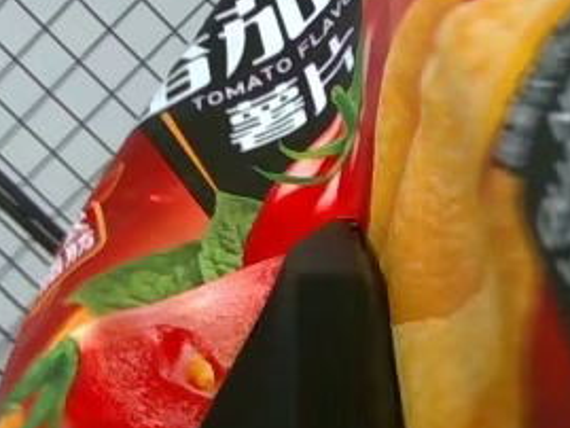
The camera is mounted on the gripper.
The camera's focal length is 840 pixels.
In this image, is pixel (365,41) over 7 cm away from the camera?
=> Yep.
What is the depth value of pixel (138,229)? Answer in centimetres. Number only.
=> 13.0
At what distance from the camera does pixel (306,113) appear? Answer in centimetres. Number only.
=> 12.9
